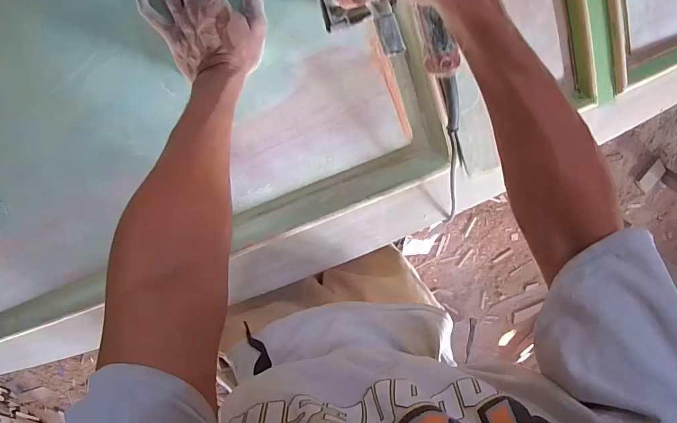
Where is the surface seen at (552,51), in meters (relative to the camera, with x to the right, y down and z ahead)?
(0.329, -0.245, 0.545)

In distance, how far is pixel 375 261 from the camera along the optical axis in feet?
2.63

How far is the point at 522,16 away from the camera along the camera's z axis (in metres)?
0.51

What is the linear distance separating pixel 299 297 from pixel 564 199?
0.51 m

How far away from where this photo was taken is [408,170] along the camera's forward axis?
1.980 ft

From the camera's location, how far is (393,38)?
1.474 feet

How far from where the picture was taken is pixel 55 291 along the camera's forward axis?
2.000 feet

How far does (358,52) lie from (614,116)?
495 millimetres

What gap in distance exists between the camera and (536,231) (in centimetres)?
33.4

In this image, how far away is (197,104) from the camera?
0.41m

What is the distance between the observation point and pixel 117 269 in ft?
0.91

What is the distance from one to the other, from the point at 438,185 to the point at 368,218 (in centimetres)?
11.7

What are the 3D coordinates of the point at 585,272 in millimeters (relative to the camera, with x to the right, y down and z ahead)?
(191, 54, 282)

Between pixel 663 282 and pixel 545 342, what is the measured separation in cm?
10.5

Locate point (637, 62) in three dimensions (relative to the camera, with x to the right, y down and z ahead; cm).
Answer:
(54.4, -26.1, 57.9)

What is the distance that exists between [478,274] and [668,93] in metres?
1.35

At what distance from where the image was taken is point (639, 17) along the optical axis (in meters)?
0.54
